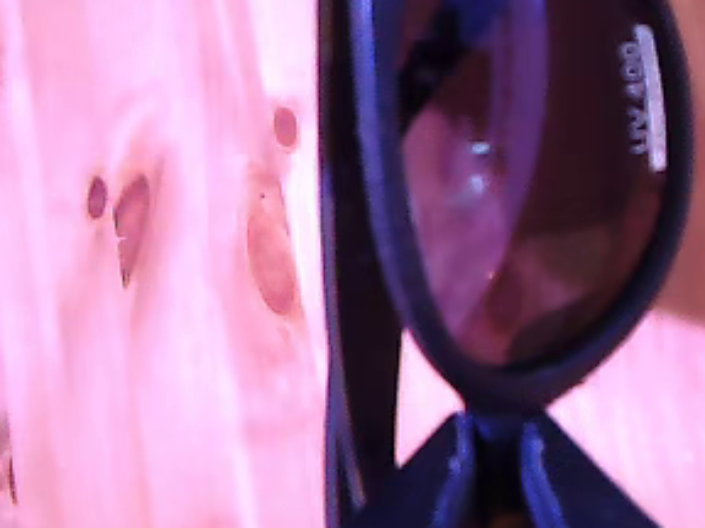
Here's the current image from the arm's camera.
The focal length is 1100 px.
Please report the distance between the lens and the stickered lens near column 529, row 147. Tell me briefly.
11.9 centimetres, roughly.
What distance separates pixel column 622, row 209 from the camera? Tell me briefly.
Estimated at 12.1 centimetres.
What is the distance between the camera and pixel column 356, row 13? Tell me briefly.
Around 11.3 centimetres.
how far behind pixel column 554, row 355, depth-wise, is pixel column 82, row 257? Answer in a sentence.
My estimate is 30.2 centimetres.
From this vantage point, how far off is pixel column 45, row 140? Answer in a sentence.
It's about 44.8 centimetres away.
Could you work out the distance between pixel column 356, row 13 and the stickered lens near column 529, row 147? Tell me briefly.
Straight line: 2.4 centimetres.
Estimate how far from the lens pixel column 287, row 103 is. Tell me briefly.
Looks like 33.6 centimetres.
